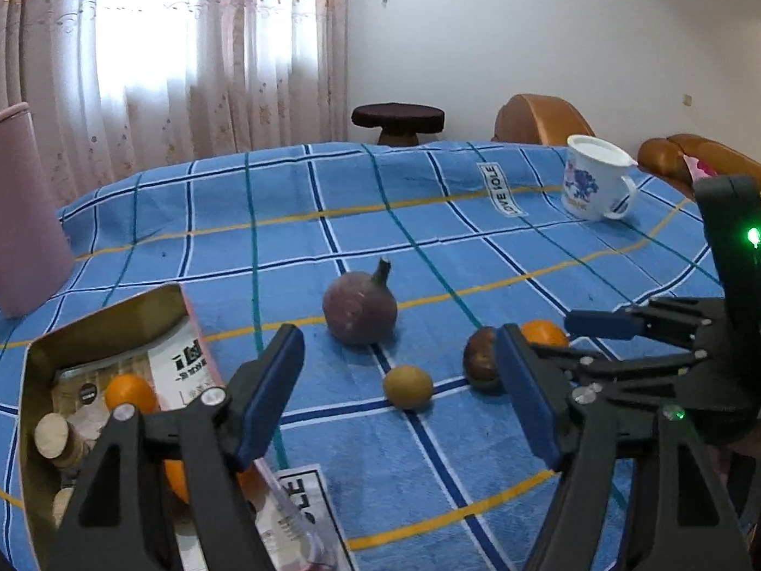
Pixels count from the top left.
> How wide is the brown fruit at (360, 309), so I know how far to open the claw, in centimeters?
4.6 cm wide.
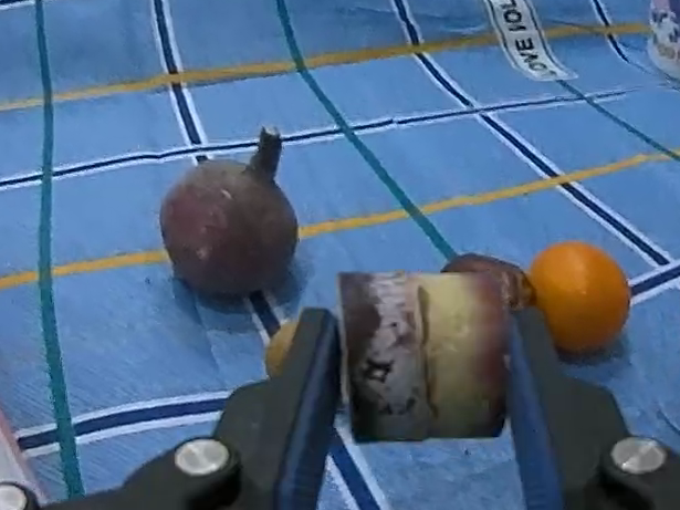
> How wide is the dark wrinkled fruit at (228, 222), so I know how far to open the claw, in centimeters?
4.6 cm wide.
